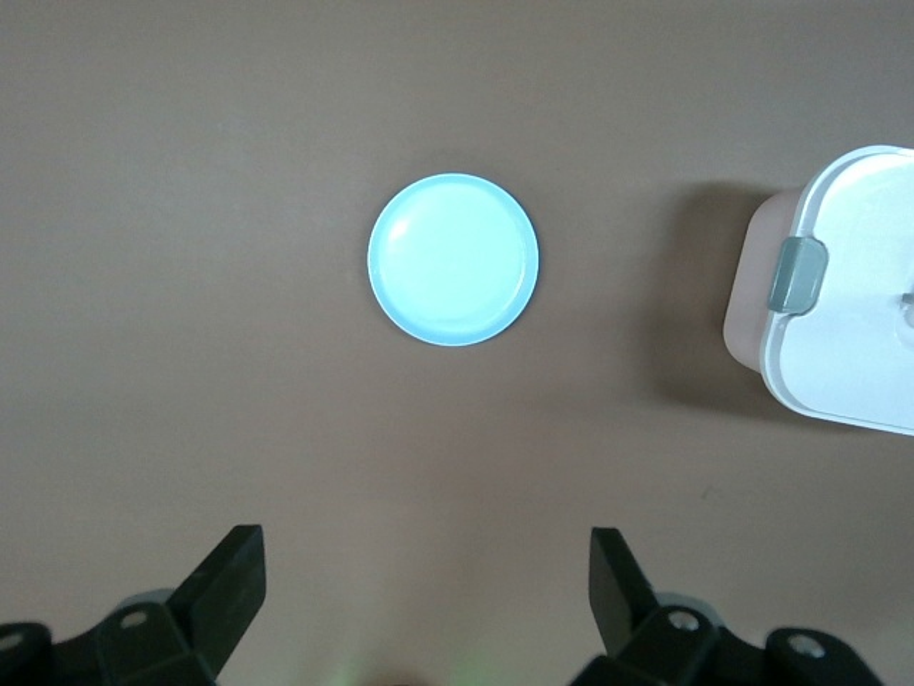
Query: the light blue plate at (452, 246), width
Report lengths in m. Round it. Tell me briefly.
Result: The physical width of the light blue plate at (452, 246) comes out to 0.19 m.
